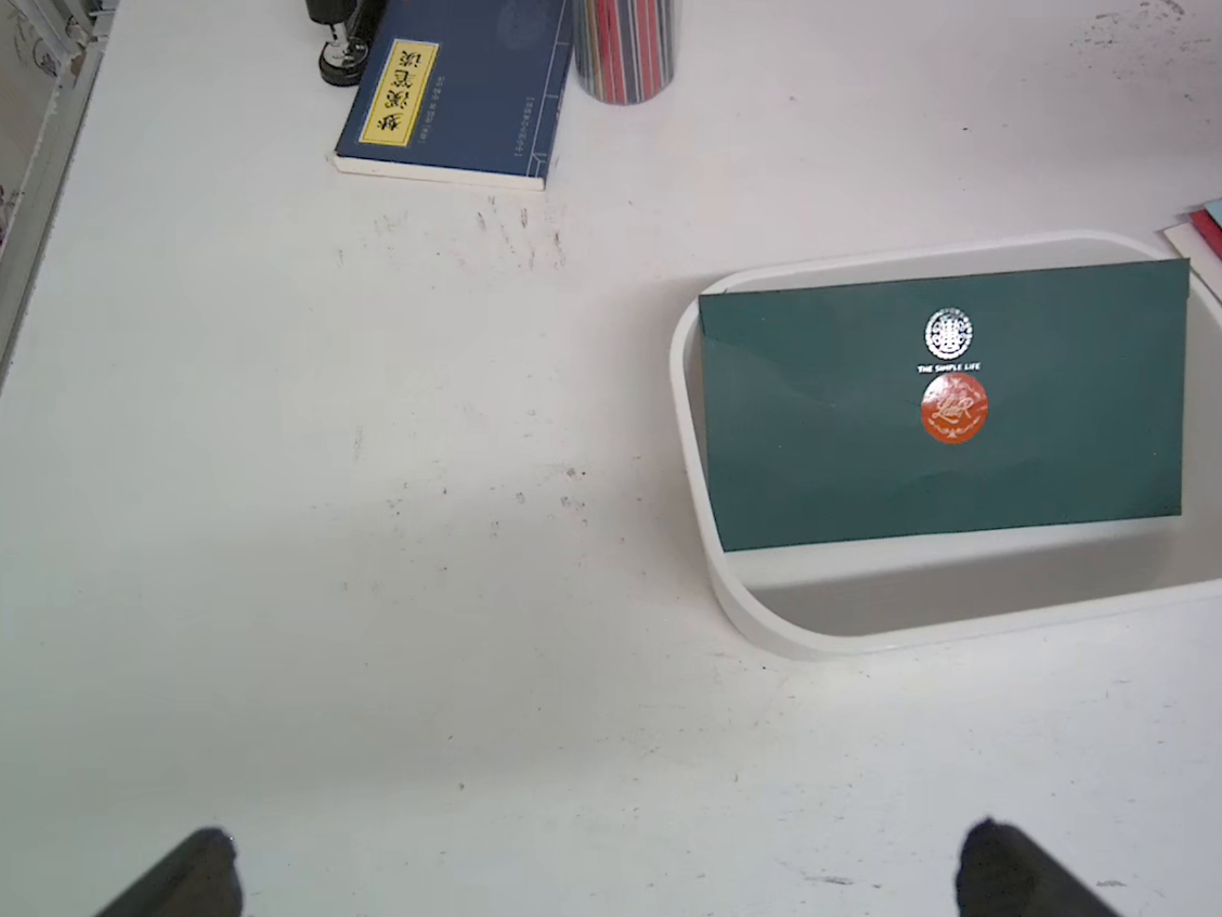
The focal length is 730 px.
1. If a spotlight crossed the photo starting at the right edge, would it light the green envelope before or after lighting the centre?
before
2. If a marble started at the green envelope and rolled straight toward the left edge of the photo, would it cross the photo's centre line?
yes
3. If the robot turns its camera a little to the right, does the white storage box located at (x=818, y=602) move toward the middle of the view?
yes
